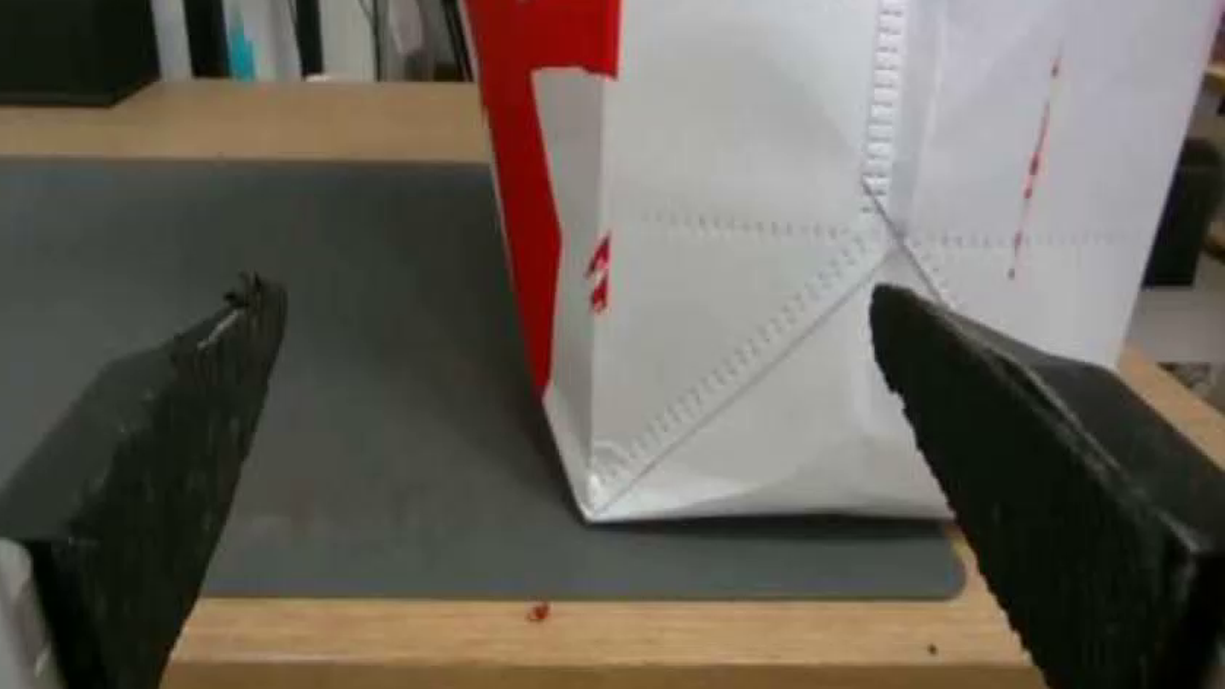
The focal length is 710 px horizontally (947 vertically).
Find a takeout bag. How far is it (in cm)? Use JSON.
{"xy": [824, 38], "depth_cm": 23.1}
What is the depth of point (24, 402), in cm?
34.0
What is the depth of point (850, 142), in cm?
23.8
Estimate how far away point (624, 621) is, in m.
0.257
